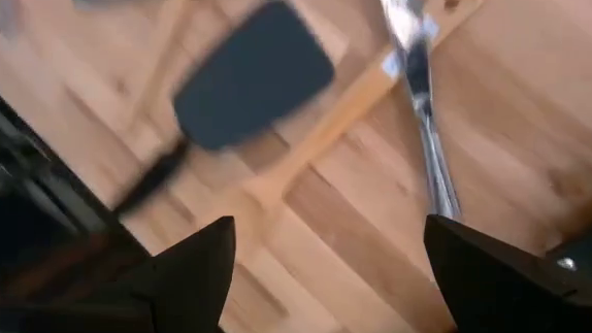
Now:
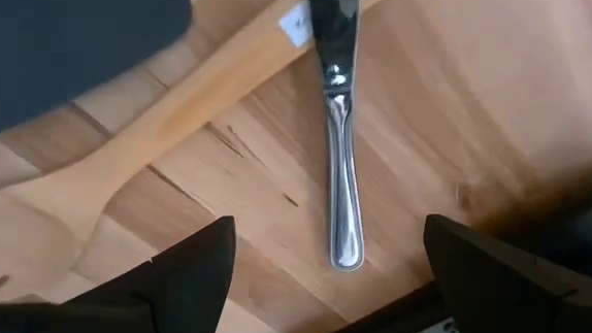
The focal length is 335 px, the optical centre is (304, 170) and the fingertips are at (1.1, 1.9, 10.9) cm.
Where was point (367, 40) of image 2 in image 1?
[440, 71]
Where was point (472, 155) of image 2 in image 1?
[553, 142]
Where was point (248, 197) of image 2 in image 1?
[371, 187]
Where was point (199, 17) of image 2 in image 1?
[339, 74]
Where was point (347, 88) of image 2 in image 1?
[425, 97]
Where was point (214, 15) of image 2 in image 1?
[346, 72]
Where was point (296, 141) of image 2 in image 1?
[401, 143]
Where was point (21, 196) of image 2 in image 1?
[245, 188]
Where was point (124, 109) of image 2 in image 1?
[298, 133]
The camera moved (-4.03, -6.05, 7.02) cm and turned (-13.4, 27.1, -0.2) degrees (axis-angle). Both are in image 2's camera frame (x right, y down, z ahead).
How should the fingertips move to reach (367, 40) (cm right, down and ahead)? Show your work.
Match in image 1: (440, 71)
Lens distortion: small
Without the rotation = (440, 71) rotated by (13.4, -27.1, 0.2) degrees = (279, -12)
Shift in x = 279 - 367 = -88 px
Pixels from centre = 279 - 304 = -25 px
Depth = (focal length × move right - pixels from centre × move ahead) / shift = (335 × (-4.03) - (-25) × 7.02) / (-88) = (-1350.05 - (-175.5)) / (-88) = -1174.55 / (-88) = 13.3 cm
Right of the camera = (x - centre x) × depth / focal length = (367 - 304) × 13.3 / 335 = 2.5 cm
Down from the camera = (y - centre y) × depth / focal length = (40 - 170) × 13.3 / 335 = -5.2 cm
From the fingertips = (right, down, depth) - fingertips = (2.5, -5.2, 13.3) - (1.1, 1.9, 10.9) = (1.4, -7.1, 2.4) cm
Is that point where the fingertips would close? no
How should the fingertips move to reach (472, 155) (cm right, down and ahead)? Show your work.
Match in image 1: (553, 142)
Lens distortion: small
Without the rotation = (553, 142) rotated by (13.4, -27.1, 0.2) degrees = (365, 73)
Shift in x = 365 - 472 = -107 px
Pixels from centre = 365 - 304 = 61 px
Depth = (focal length × move right - pixels from centre × move ahead) / shift = (335 × (-4.03) - 61 × 7.02) / (-107) = (-1350.05 - 428.22) / (-107) = -1778.27 / (-107) = 16.6 cm
Right of the camera = (x - centre x) × depth / focal length = (472 - 304) × 16.6 / 335 = 8.3 cm
Down from the camera = (y - centre y) × depth / focal length = (155 - 170) × 16.6 / 335 = -0.7 cm
From the fingertips = (right, down, depth) - fingertips = (8.3, -0.7, 16.6) - (1.1, 1.9, 10.9) = (7.2, -2.6, 5.7) cm
Is that point where the fingertips would close? no
